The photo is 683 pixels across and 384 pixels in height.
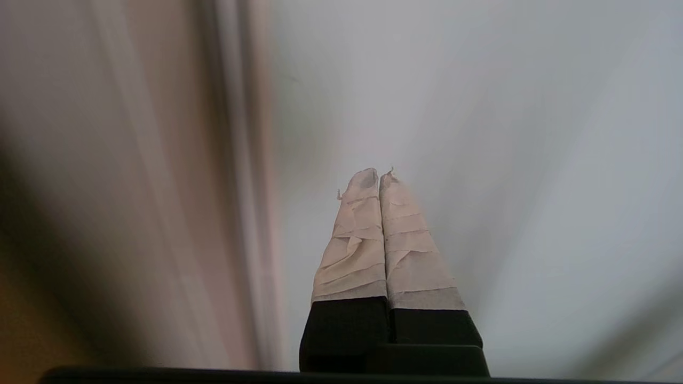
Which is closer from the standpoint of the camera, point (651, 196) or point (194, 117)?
point (194, 117)

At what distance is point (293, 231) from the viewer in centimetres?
43.6

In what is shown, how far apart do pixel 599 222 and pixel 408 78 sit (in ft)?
1.136

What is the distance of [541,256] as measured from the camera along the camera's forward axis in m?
0.501

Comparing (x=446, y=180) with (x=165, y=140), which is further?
(x=446, y=180)

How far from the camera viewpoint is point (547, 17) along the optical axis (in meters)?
0.302

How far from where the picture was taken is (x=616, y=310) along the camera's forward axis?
23.90 inches

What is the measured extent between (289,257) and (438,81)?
287 millimetres

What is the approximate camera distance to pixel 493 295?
0.556 m

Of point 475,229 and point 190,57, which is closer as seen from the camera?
point 190,57

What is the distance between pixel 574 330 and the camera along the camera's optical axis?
646mm

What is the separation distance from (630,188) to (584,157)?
9.3 centimetres

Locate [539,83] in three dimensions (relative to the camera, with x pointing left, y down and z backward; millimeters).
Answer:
(-190, -109, -339)

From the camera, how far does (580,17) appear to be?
0.303m

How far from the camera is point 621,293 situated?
1.881 feet

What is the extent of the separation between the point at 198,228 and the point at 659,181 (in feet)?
1.794

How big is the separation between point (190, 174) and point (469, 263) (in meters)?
0.387

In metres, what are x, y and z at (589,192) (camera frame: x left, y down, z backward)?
(-0.304, -0.002, -0.430)

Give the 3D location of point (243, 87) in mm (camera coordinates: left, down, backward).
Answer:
(85, -89, -287)

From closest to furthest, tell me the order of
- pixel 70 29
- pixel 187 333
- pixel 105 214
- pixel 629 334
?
pixel 70 29 < pixel 105 214 < pixel 187 333 < pixel 629 334

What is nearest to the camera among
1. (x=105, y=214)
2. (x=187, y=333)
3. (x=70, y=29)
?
(x=70, y=29)

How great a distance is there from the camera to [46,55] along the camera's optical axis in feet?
0.799

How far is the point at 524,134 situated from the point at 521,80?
63mm
